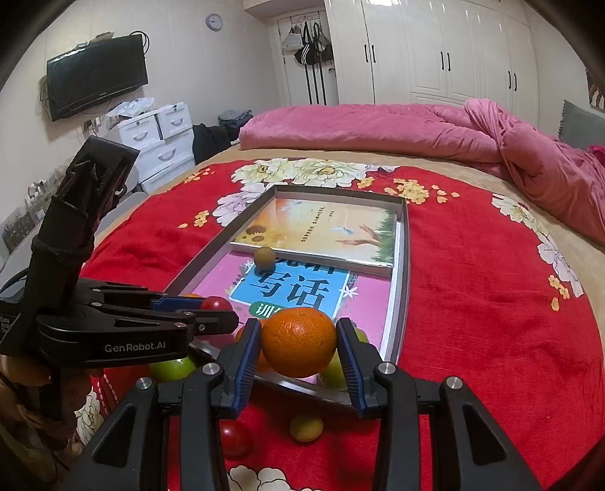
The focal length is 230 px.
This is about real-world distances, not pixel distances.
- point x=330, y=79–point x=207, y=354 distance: 3433 mm
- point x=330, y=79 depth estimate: 2385 mm
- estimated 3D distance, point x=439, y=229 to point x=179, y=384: 332 mm
